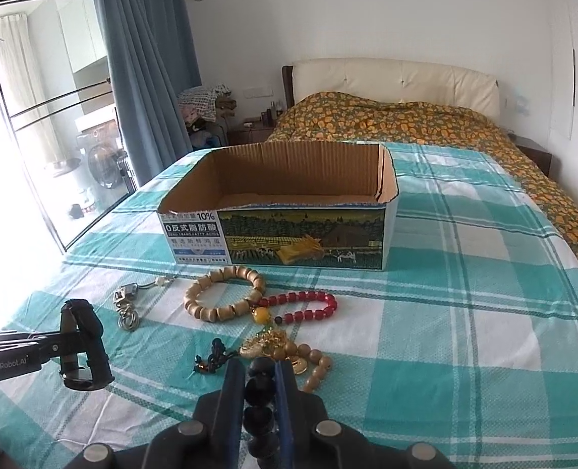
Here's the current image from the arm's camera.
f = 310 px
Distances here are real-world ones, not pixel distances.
Between the point at <165, 129> and the point at <42, 101>, the distance is 1.9 m.
Looking through the camera, the point at <108, 343> is about 0.3 m away.
In the depth comparison of the point at <144, 385> and the point at <189, 173>, the closer one is the point at <144, 385>.
Between the point at <42, 101> and the point at <165, 129>, the nearer to the camera turns out to be the point at <165, 129>.
The range from the camera to the point at <43, 98> is 2.2 m.
